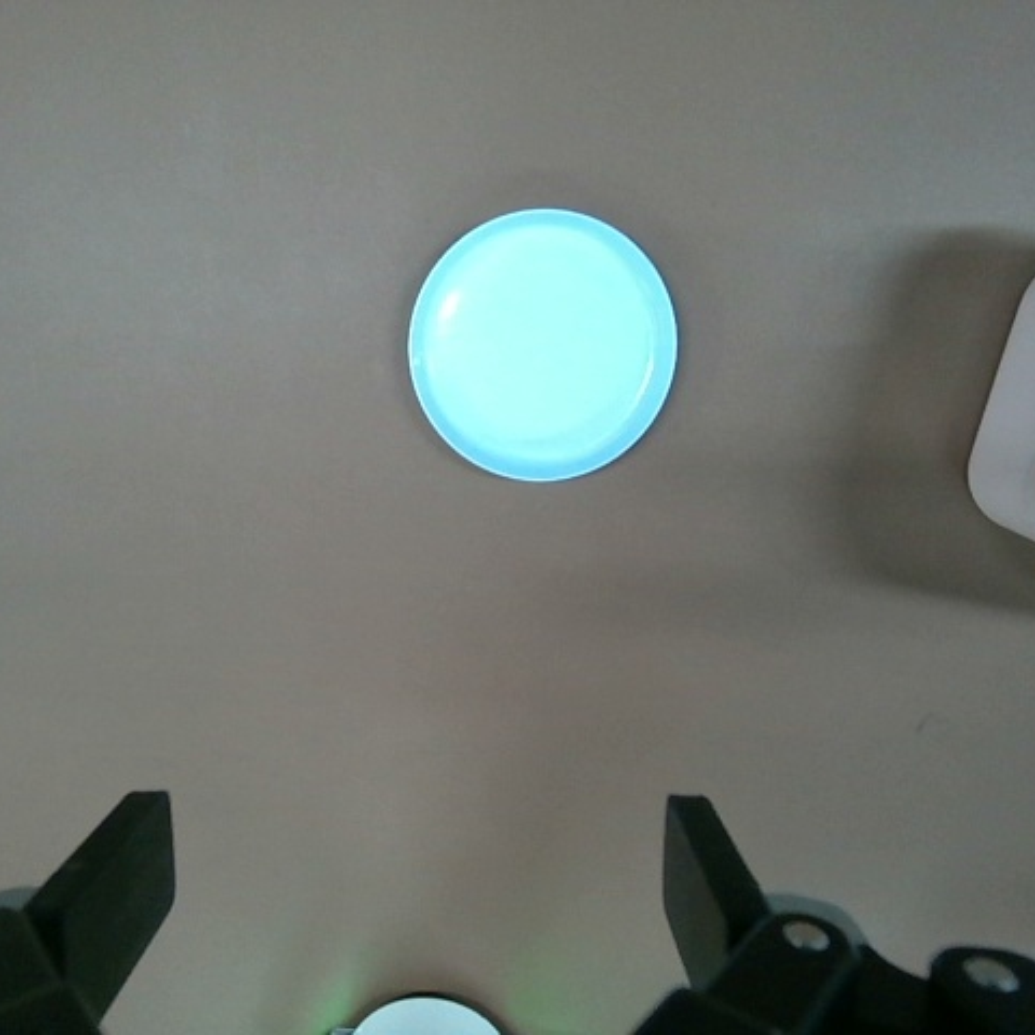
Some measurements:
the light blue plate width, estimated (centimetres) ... 18.5
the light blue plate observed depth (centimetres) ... 58.9
